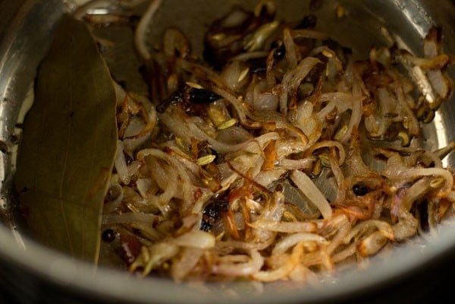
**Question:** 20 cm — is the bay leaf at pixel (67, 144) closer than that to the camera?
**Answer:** no

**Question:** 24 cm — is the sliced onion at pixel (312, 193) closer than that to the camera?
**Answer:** no

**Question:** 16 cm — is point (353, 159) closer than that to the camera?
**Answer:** no

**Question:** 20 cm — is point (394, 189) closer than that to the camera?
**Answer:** no

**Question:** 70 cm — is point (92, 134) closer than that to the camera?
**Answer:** yes

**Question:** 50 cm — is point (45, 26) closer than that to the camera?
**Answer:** yes

